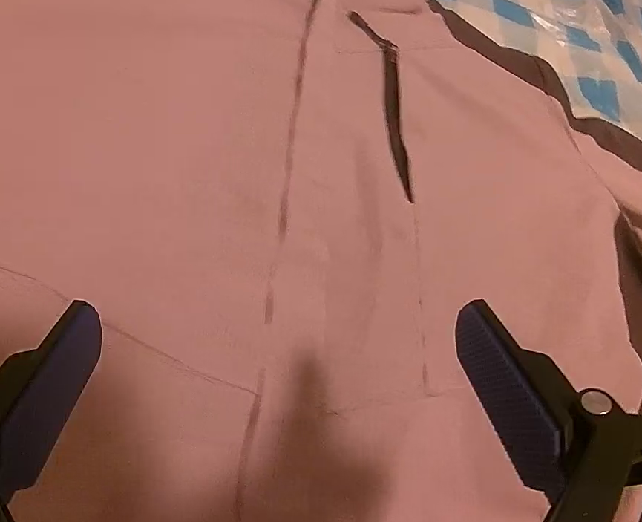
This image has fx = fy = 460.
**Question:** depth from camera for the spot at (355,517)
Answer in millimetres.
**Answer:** It's 153 mm away.

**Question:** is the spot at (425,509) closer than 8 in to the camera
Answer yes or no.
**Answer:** Yes

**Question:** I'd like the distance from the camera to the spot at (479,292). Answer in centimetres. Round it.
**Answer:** Approximately 22 cm.

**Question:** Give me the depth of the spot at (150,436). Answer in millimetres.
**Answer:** It's about 145 mm away.

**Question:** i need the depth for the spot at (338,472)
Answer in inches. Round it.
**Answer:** Close to 6 in.

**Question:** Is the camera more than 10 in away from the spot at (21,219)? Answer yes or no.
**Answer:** No

